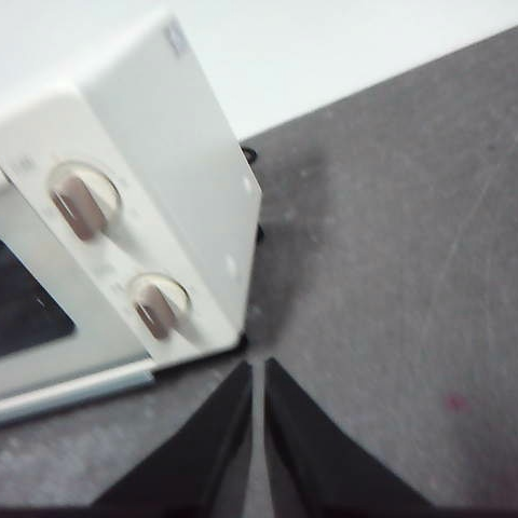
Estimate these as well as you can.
How close are the fingertips to the oven seen at column 96, row 237, distance-wise?
17.8 cm
